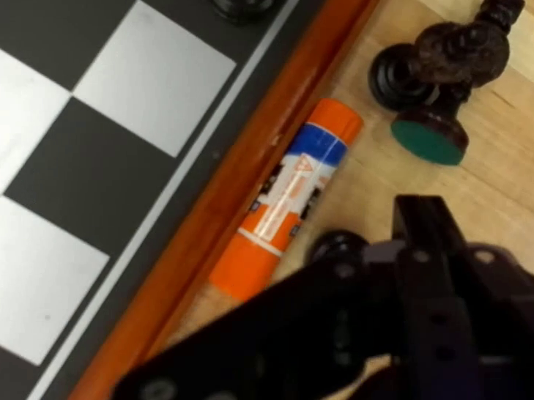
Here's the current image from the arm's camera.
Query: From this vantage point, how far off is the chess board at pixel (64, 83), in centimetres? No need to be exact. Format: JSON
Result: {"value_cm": 18}
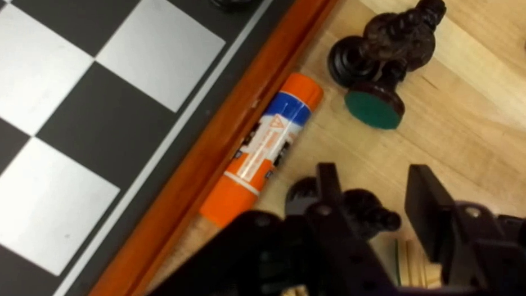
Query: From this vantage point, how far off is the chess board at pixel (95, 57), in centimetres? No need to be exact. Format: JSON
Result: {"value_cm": 18}
